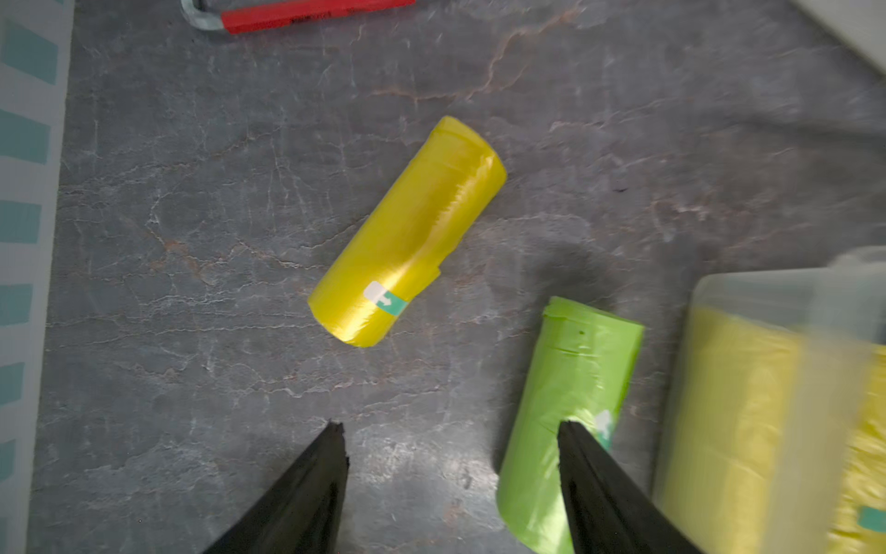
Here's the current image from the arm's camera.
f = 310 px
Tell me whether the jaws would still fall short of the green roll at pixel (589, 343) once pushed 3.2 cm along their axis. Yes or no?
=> yes
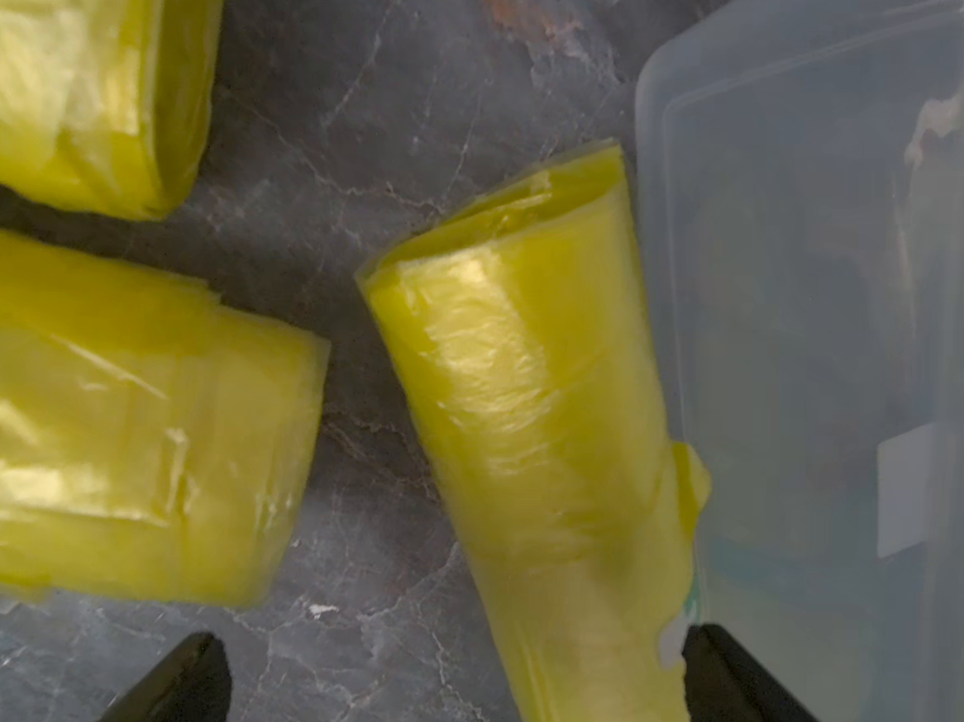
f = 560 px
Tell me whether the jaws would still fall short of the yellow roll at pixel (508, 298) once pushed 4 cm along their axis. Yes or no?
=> no
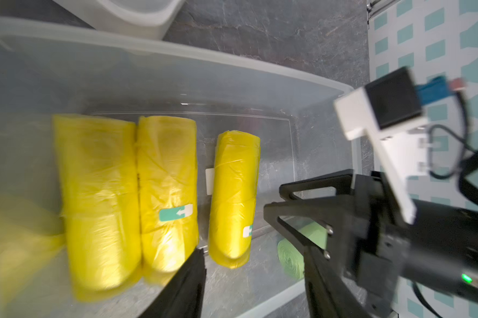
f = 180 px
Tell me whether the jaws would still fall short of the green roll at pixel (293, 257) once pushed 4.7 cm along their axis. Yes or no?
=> yes
